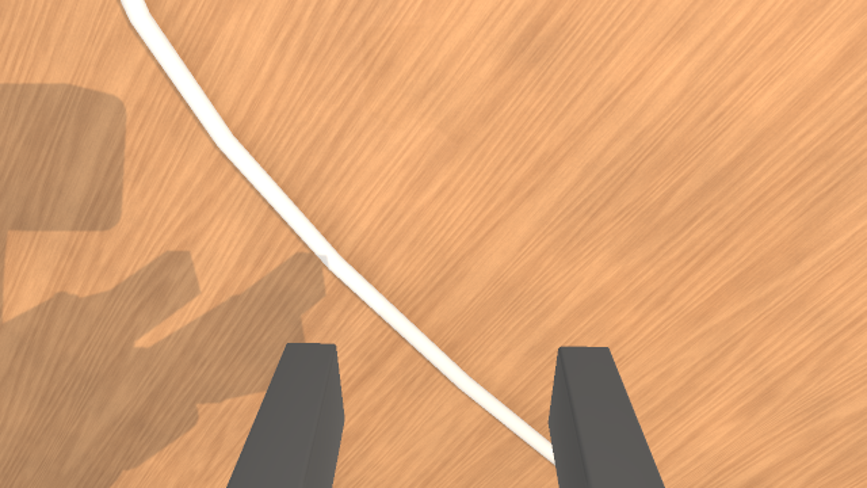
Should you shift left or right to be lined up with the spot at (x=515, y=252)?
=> right
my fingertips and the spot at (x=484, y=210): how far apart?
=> 119 mm
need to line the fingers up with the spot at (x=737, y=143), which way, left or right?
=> right
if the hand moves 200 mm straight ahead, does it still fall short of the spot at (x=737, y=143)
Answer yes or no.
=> no
